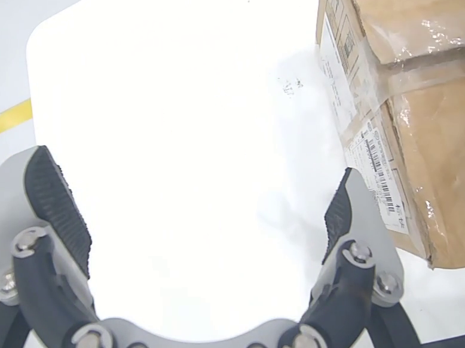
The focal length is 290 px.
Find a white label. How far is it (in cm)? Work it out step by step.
Location: (366, 152)
Edges: (358, 134), (394, 230)
Span in the image = √((394 - 358)² + (230 - 134)²) = 103 px
True span ≈ 8.1 cm
Distance from the camera = focal length × true span / span in the image = 290 × 8.1 / 103 = 22.8 cm
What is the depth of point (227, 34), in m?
0.393
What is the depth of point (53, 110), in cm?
46.8
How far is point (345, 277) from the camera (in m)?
0.073
